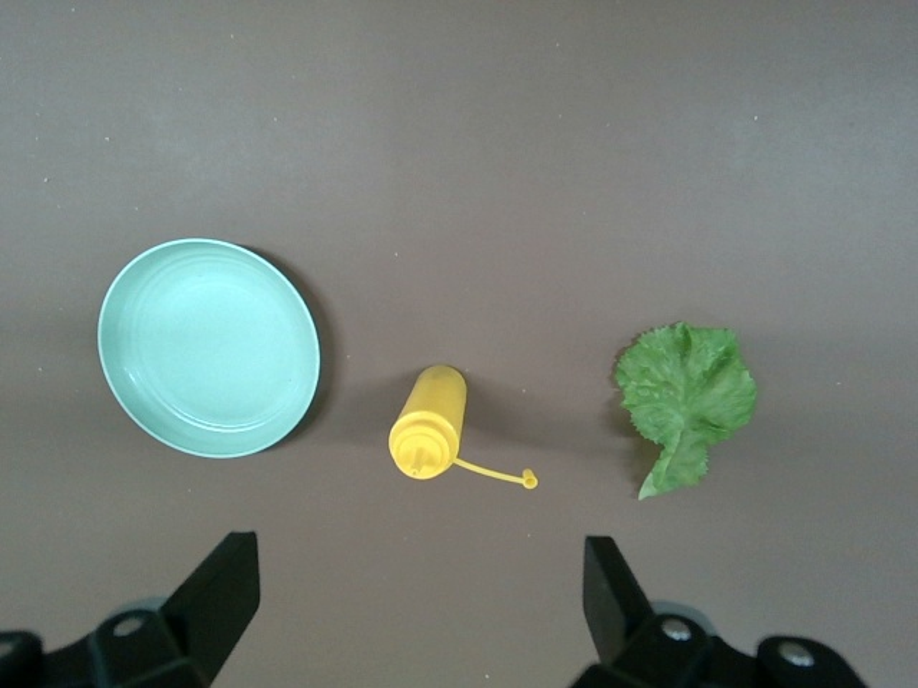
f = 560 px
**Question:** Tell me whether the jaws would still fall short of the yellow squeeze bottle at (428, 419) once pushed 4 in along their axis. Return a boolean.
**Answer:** True

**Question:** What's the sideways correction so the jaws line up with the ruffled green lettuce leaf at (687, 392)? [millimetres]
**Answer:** Right by 213 mm

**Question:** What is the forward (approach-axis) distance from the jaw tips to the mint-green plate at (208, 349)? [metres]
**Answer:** 0.348 m

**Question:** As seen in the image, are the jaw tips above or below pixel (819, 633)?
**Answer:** Above

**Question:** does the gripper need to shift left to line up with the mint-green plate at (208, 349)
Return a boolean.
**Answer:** True

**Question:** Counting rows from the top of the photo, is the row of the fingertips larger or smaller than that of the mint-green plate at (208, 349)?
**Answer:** Larger

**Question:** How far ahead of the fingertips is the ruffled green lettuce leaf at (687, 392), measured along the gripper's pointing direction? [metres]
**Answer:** 0.323 m

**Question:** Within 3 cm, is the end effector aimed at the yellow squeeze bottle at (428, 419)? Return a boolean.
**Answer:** True

